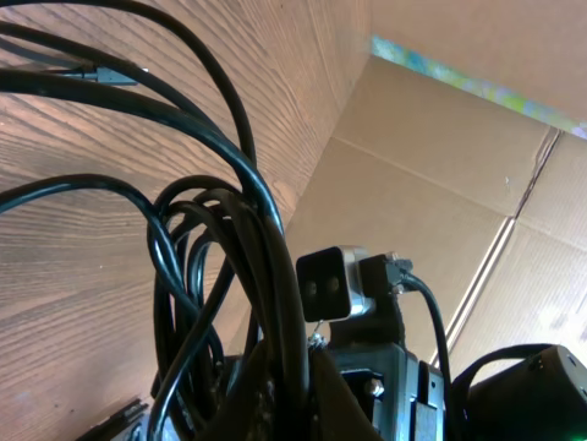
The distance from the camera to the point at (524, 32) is 24.0 in.
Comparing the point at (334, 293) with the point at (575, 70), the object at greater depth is the point at (575, 70).
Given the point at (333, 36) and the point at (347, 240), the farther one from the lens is the point at (347, 240).
